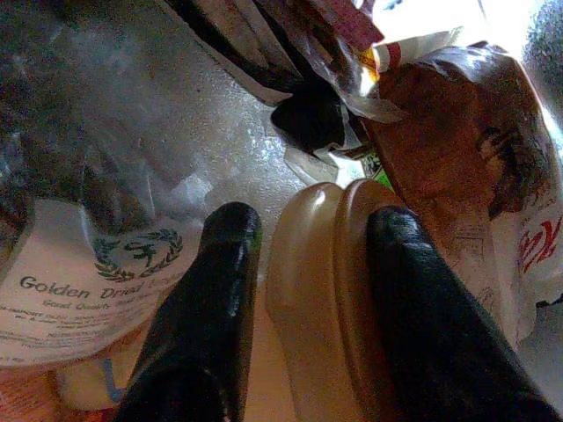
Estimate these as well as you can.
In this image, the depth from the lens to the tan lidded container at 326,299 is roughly 8 centimetres.
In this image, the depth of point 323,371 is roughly 7 centimetres.
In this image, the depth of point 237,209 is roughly 10 centimetres.
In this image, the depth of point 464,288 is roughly 7 centimetres.
